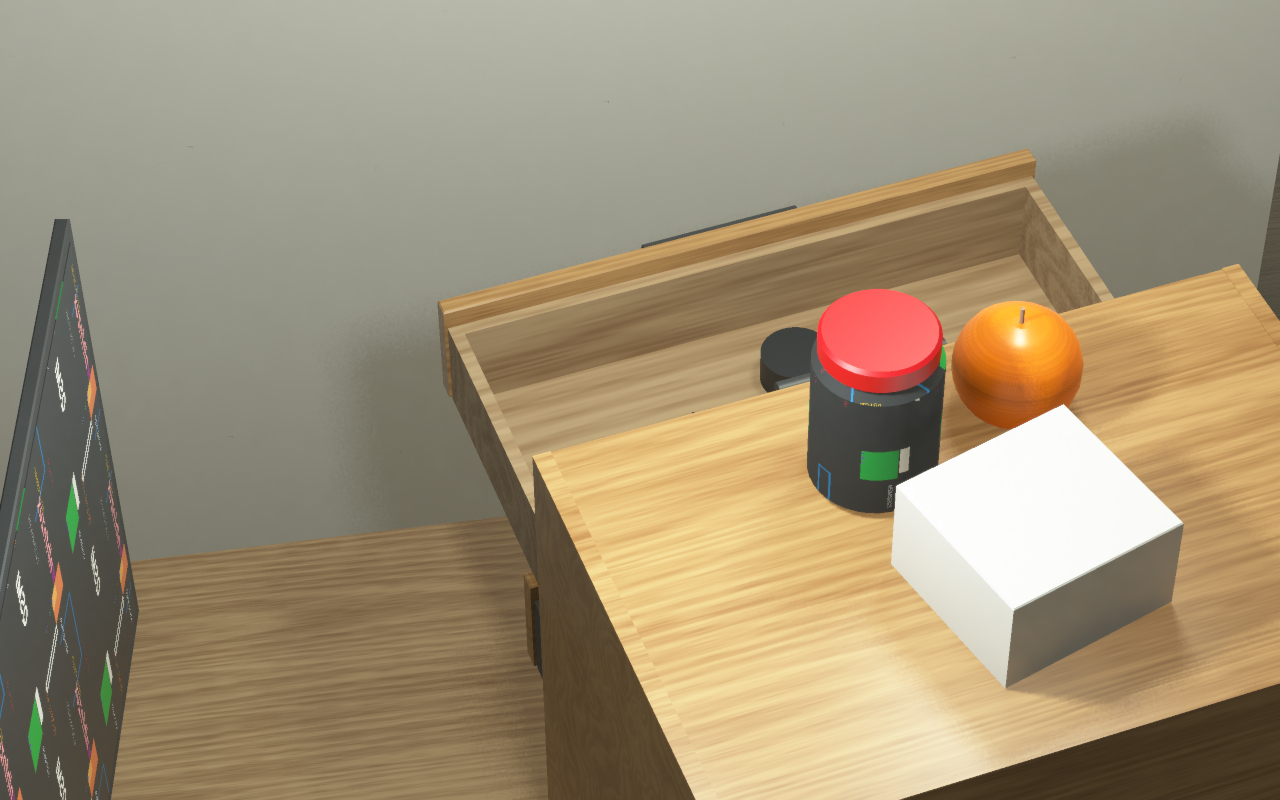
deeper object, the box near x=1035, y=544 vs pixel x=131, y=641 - pixel x=131, y=641
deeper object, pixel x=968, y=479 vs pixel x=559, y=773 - pixel x=559, y=773
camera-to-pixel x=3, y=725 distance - 5.3 feet
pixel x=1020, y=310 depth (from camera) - 5.8 feet
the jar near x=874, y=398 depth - 5.5 feet
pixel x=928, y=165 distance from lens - 8.1 feet
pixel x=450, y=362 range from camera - 6.7 feet
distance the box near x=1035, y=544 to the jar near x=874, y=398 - 0.4 feet
